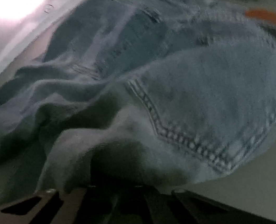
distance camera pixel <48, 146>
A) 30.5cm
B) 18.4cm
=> B)
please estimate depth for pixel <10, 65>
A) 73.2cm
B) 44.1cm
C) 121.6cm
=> B)
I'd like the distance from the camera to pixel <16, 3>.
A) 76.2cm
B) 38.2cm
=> B)
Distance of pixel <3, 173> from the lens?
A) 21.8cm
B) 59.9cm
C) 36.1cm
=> A)
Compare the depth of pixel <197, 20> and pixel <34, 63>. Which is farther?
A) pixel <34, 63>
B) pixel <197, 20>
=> A)
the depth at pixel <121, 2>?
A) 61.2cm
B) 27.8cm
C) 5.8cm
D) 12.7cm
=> B)
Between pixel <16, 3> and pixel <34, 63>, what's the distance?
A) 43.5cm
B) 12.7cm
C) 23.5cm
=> C)
